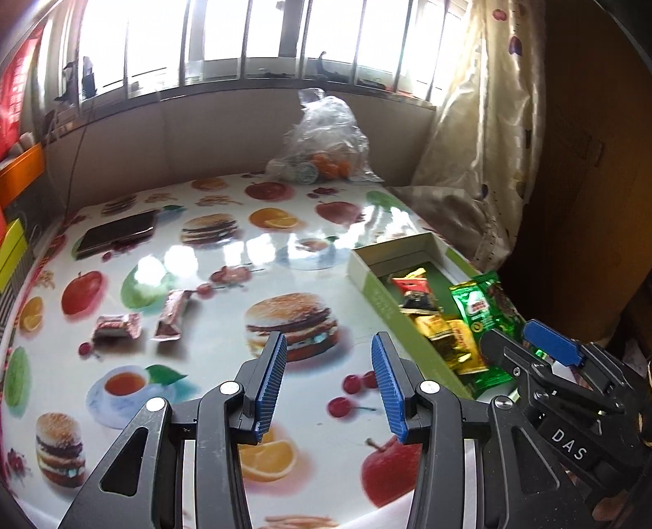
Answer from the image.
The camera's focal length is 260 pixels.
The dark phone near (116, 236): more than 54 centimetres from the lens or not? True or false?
false
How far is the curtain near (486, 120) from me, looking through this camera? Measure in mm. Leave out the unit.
500
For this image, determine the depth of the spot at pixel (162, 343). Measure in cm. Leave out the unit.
20.9
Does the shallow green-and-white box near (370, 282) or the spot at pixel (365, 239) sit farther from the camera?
spot at pixel (365, 239)
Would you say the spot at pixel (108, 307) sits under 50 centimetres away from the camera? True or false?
true
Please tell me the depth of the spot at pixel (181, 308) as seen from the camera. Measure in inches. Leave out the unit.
9.1
